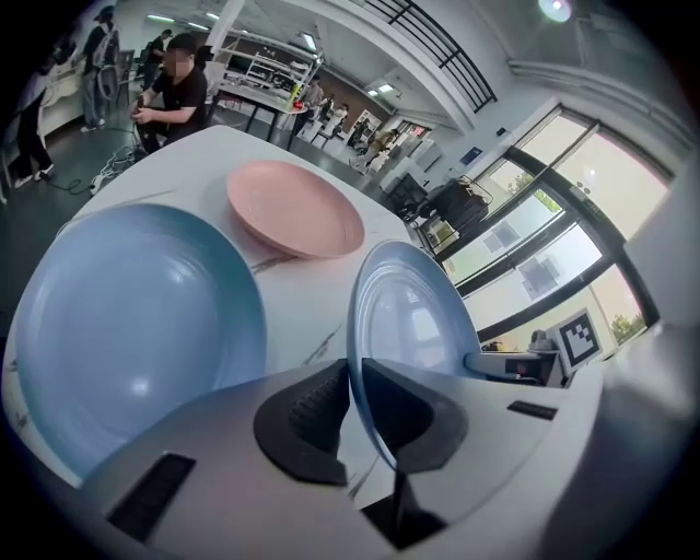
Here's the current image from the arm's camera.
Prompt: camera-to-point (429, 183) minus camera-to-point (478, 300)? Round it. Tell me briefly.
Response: Relative to the camera, point (429, 183) is deeper than point (478, 300) by 105 centimeters.

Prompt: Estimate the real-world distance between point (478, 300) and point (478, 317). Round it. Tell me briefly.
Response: In the real scene, point (478, 300) and point (478, 317) are separated by 27 centimeters, point to point.

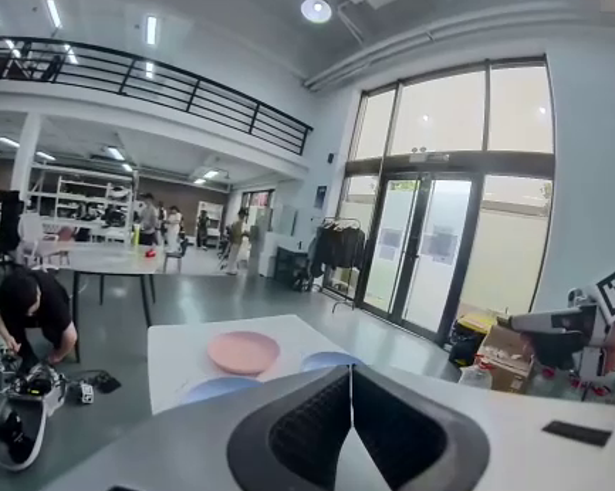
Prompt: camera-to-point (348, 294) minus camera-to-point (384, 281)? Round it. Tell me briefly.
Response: Relative to the camera, point (348, 294) is deeper than point (384, 281) by 59 centimeters.

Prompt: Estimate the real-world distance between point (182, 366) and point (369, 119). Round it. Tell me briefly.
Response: In the real scene, point (182, 366) and point (369, 119) are separated by 490 centimeters, point to point.

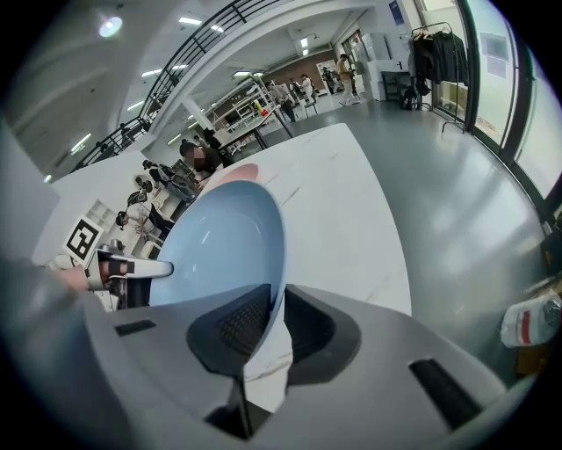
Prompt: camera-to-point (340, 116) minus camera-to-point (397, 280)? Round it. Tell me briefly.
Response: Relative to the camera, point (340, 116) is deeper than point (397, 280) by 225 centimeters.

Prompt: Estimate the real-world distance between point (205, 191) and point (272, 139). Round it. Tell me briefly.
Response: In the real scene, point (205, 191) and point (272, 139) are separated by 316 centimeters, point to point.

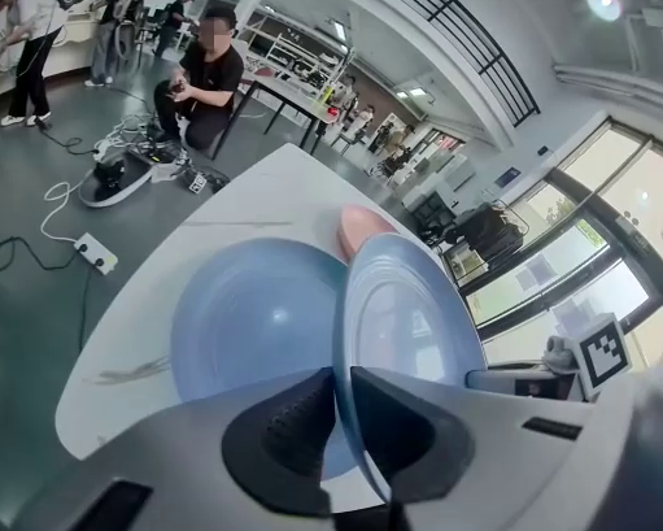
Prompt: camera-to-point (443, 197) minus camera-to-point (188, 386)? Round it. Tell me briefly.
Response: Relative to the camera, point (443, 197) is deeper than point (188, 386) by 347 centimeters.

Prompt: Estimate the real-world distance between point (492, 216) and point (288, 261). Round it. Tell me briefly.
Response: In the real scene, point (492, 216) and point (288, 261) are separated by 336 centimeters, point to point.

